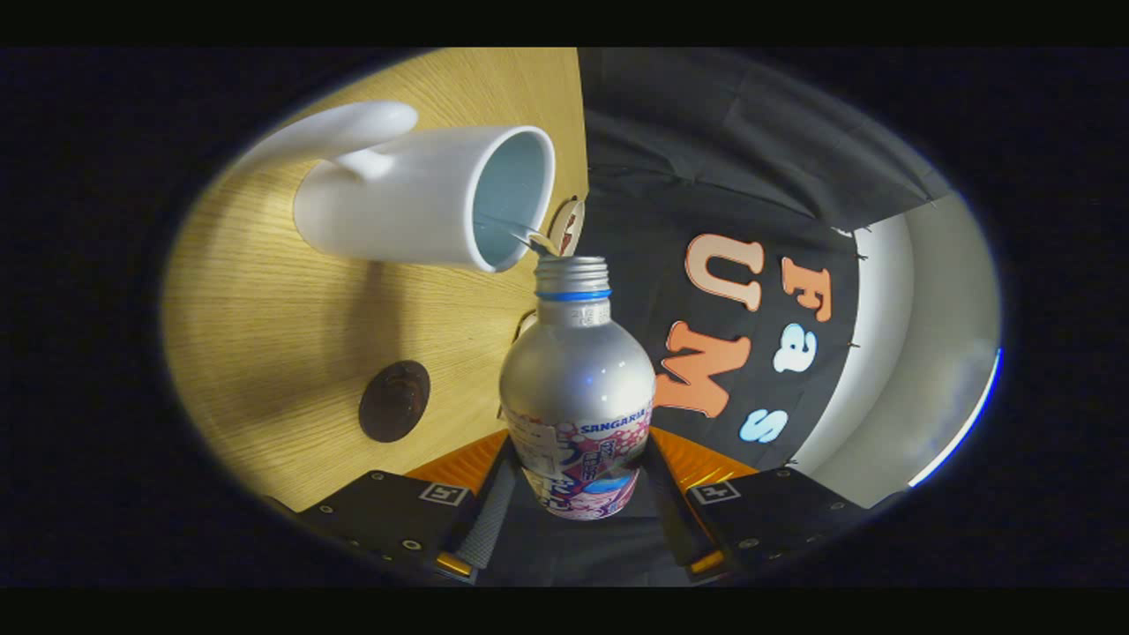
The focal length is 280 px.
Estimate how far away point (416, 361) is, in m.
0.257
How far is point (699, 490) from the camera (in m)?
0.072
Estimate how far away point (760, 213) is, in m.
0.726
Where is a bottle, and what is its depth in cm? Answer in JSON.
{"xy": [577, 388], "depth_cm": 9.7}
